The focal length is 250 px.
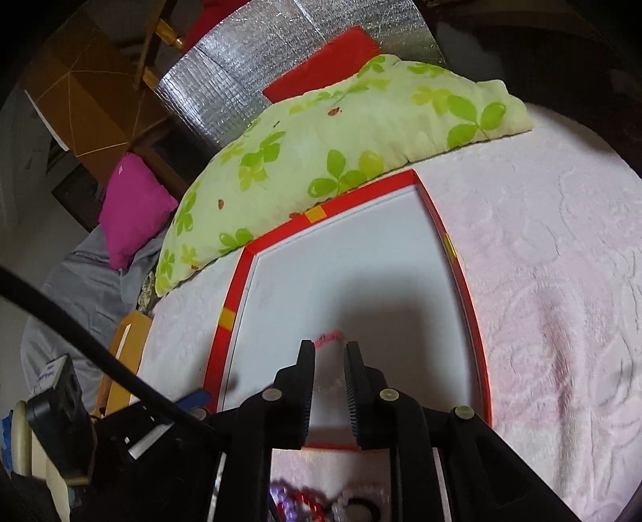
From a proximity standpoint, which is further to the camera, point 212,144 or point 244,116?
point 212,144

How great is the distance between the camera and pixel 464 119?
0.24 m

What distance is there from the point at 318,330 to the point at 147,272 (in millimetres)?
703

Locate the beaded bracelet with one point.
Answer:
(330, 336)

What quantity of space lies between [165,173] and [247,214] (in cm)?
67.8

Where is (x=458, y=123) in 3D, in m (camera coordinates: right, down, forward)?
(0.177, -0.212, 0.242)

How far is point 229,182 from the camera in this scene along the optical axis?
0.40 metres

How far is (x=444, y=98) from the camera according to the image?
0.775 ft

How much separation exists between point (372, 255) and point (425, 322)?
93 millimetres

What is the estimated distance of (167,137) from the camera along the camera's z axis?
74.2 cm

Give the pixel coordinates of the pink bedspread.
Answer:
[541,281]

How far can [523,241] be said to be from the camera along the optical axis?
0.554 feet

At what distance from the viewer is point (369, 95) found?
28.1 centimetres

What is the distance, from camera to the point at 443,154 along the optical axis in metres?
0.29

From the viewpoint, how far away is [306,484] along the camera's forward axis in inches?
5.95

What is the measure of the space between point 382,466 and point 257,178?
0.41 metres

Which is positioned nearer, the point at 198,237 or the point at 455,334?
the point at 455,334

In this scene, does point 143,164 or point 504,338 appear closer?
point 504,338

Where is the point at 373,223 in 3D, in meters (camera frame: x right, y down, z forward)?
(0.054, -0.067, 0.269)
